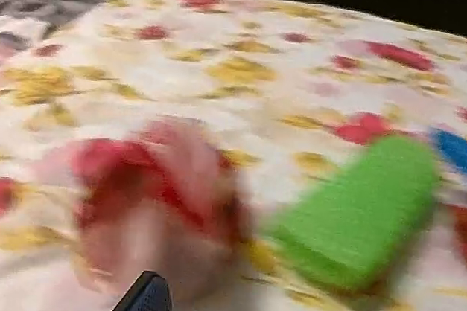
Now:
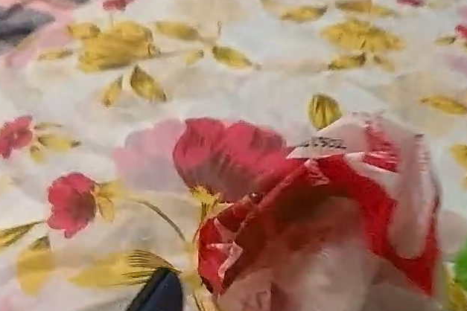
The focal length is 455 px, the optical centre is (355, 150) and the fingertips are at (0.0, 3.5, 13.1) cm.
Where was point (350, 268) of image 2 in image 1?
[153, 224]
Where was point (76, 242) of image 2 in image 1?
[0, 221]
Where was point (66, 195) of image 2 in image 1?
out of view
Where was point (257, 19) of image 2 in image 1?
[155, 61]
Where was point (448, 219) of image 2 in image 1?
[270, 204]
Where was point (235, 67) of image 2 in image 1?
[131, 100]
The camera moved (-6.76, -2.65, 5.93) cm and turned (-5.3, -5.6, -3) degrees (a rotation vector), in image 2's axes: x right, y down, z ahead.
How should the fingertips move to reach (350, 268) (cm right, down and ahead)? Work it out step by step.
Same point in image 1: (153, 224)
Lens distortion: too large to triangulate
Estimated depth ≈ 12.4 cm
Right of the camera = (x − centre x) × depth ÷ focal length = (350 − 355) × 12.4 ÷ 455 = -0.1 cm
Down from the camera = (y − centre y) × depth ÷ focal length = (268 − 150) × 12.4 ÷ 455 = 3.2 cm
Offset = (right, down, depth) − fingertips = (-0.1, 3.2, 12.4) − (0.0, 3.5, 13.1) = (-0.1, -0.3, -0.7) cm
Would closing now pinch that exact spot? yes
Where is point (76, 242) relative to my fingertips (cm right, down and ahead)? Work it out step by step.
Same point in image 1: (0, 221)
Lens distortion: large, but it has little effect on this depth
Without the rotation = (0, 221) rotated by (5.3, 5.6, 3) degrees = (67, 159)
Shift in y = 159 − 242 = -83 px
Pixels from centre = 159 − 150 = 9 px
Depth = (focal length × move down − pixels from centre × move ahead) ÷ shift = (455 × (-2.65) − 9 × 5.93) ÷ (-83) = (-1205.75 − 53.37) ÷ (-83) = -1259.12 ÷ (-83) = 15.2 cm
Right of the camera ≈ -11.0 cm
Down from the camera ≈ 3.6 cm
Offset = (right, down, depth) − fingertips = (-11.0, 3.6, 15.2) − (0.0, 3.5, 13.1) = (-11.0, 0.1, 2.1) cm
Would closing now pinch that exact spot? no
